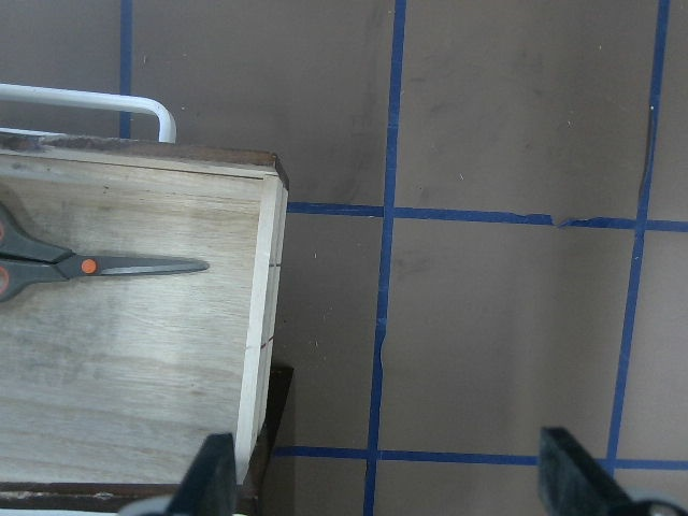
the scissors left or right of hand: left
Image vertical correction to aim the fingers at the scissors: up
